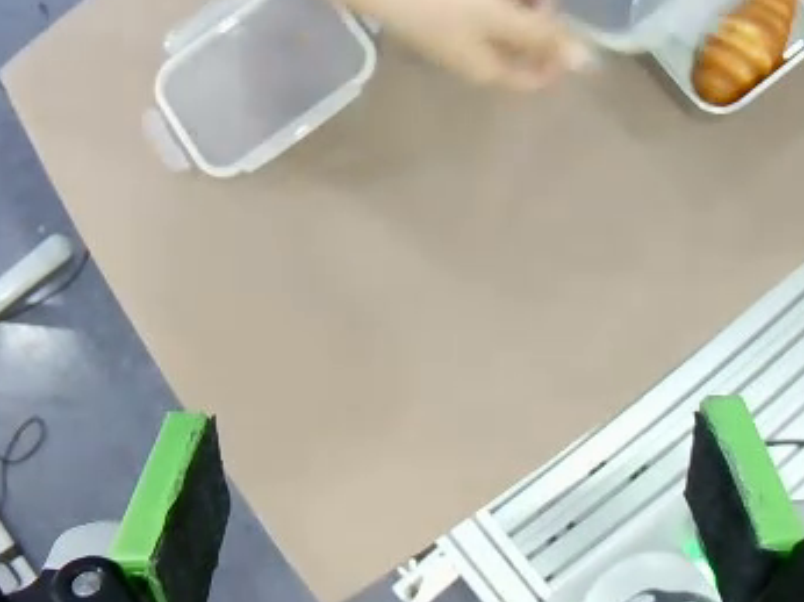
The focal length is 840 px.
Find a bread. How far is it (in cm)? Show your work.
Position in the image: (740, 54)
Opposite edges: (724, 18), (775, 69)
Apparent size = √((775 − 724)² + (69 − 18)²) = 72 px
Real size ≈ 6.2 cm
Depth = focal length × real size ÷ apparent size = 840 × 6.2 ÷ 72 = 72.3 cm
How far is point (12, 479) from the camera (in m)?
1.572
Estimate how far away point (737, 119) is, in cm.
71.2
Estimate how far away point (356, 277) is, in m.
0.700
